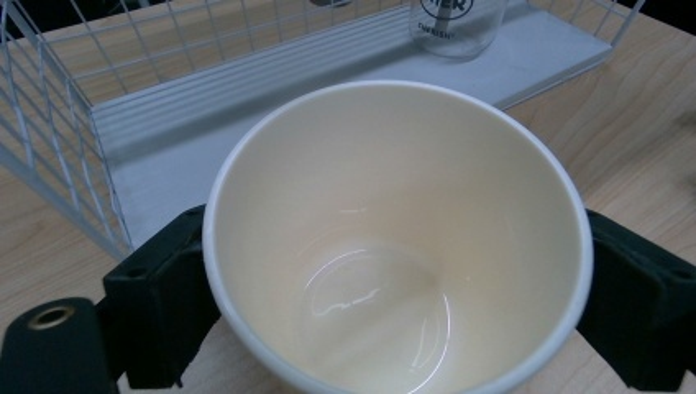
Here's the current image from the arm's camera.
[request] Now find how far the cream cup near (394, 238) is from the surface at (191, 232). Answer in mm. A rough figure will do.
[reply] 83 millimetres
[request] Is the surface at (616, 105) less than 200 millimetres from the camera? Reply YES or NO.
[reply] NO
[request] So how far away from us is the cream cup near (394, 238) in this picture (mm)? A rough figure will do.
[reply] 140 millimetres
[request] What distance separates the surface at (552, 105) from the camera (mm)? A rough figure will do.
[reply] 281 millimetres
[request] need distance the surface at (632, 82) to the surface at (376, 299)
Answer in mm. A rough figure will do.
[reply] 316 millimetres
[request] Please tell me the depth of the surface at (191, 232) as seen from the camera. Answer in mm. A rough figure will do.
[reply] 76 millimetres
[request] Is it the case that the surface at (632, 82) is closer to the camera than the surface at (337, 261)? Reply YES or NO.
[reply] NO
